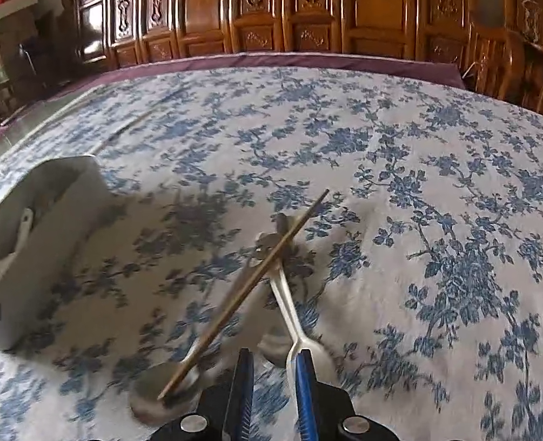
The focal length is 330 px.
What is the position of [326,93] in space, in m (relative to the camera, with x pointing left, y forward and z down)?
(-0.083, 0.491, -0.202)

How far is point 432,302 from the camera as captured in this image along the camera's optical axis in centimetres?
20.4

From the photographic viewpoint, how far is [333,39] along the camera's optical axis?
1094 millimetres

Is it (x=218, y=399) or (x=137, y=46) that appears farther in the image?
(x=137, y=46)

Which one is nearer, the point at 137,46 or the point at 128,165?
the point at 128,165

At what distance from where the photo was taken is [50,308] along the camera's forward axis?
0.23 meters

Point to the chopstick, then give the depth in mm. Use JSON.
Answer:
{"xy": [243, 293], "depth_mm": 218}

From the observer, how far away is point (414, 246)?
0.24 meters

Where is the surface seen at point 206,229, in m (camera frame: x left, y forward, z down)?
(0.055, 0.280, 0.007)

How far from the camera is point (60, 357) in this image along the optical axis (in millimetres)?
198

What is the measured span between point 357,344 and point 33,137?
30.01 inches

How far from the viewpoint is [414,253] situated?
0.780ft

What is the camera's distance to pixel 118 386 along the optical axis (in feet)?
0.59

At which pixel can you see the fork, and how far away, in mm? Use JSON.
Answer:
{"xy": [292, 314], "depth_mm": 202}

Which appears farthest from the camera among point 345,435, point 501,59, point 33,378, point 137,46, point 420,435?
point 137,46

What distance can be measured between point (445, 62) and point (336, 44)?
39.6cm

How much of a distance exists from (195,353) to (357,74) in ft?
1.81

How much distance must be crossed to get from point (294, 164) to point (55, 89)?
181.9cm

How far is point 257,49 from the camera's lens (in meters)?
1.23
